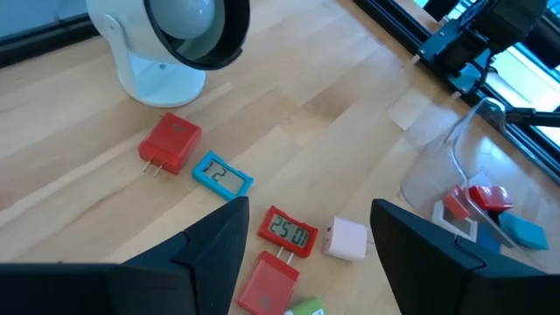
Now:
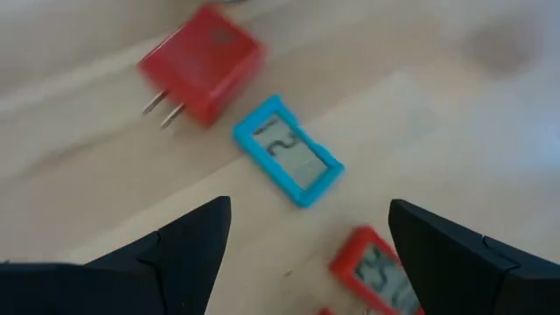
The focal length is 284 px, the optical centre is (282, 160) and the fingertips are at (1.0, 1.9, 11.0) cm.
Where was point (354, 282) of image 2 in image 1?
[270, 234]
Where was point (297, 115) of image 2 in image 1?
[223, 158]
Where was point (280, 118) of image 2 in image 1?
[215, 161]
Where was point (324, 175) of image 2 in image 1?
[243, 185]
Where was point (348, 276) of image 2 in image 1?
[266, 232]
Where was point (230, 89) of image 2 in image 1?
[187, 151]
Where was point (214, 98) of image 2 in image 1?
[180, 157]
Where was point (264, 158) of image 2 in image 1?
[212, 183]
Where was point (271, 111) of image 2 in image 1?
[210, 158]
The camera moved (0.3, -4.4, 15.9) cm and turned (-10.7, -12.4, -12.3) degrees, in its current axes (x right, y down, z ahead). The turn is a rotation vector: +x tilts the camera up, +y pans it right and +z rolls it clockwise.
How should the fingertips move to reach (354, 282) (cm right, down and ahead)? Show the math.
In image 1: (270, 234)
Lens distortion: small
With the camera's turn undone = (270, 234) rotated by (10.7, 12.4, 12.3) degrees = (321, 182)
Parallax in y = 182 - 282 = -100 px
Pixels from centre = 182 - 160 = 22 px
Depth = (focal length * move down - pixels from centre * move ahead) / parallax = (284 * (-4.4) - 22 * 15.9) / (-100) = (-1249.6 - 349.8) / (-100) = -1599.4 / (-100) = 16.0 cm
Right of the camera = (x - centre x) * depth / focal length = (354 - 282) * 16.0 / 284 = 4.1 cm
Down from the camera = (y - centre y) * depth / focal length = (282 - 160) * 16.0 / 284 = 6.9 cm
Offset = (right, down, depth) - fingertips = (4.1, 6.9, 16.0) - (1.0, 1.9, 11.0) = (3.1, 5.0, 5.0) cm
Between the fingers? no
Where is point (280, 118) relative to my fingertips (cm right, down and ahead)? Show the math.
In image 1: (215, 161)
Lens distortion: small
With the camera's turn undone = (215, 161) rotated by (10.7, 12.4, 12.3) degrees = (284, 100)
Parallax in y = 100 - 118 = -18 px
Pixels from centre = 100 - 160 = -60 px
Depth = (focal length * move down - pixels from centre * move ahead) / parallax = (284 * (-4.4) - (-60) * 15.9) / (-18) = (-1249.6 - (-954)) / (-18) = -295.6 / (-18) = 16.4 cm
Right of the camera = (x - centre x) * depth / focal length = (280 - 282) * 16.4 / 284 = -0.1 cm
Down from the camera = (y - centre y) * depth / focal length = (118 - 160) * 16.4 / 284 = -2.4 cm
Offset = (right, down, depth) - fingertips = (-0.1, -2.4, 16.4) - (1.0, 1.9, 11.0) = (-1.1, -4.3, 5.4) cm
Between the fingers? no
